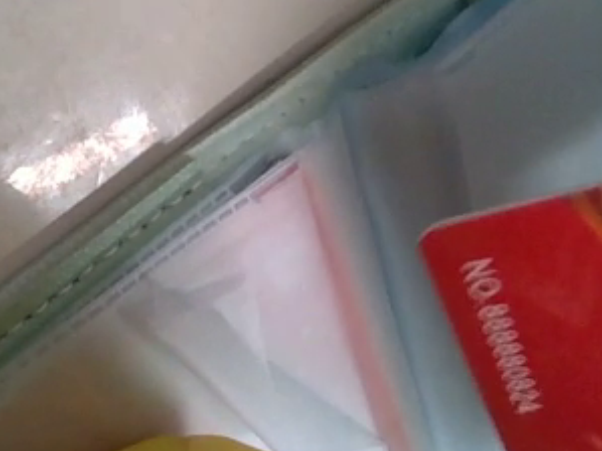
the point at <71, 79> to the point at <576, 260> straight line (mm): 57
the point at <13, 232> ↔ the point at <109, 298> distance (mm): 14
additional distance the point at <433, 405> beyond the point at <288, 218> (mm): 28
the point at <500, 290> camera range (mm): 94
